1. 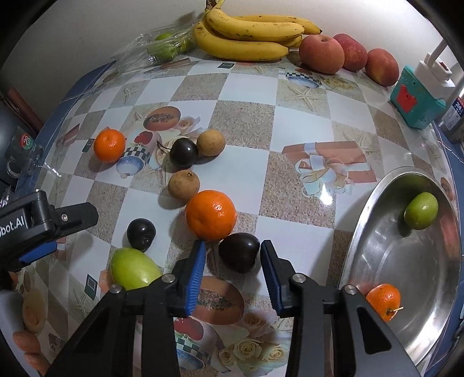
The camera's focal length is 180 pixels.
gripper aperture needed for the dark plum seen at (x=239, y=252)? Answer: 2.7 centimeters
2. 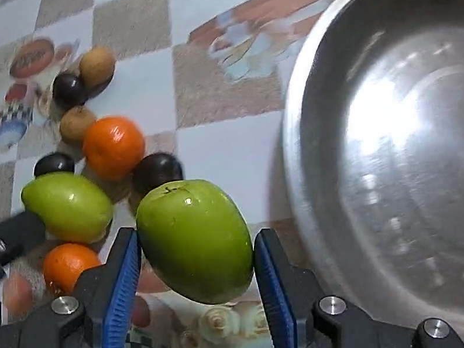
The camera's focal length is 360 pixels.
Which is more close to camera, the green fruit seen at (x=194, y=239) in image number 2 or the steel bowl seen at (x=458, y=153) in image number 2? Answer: the green fruit
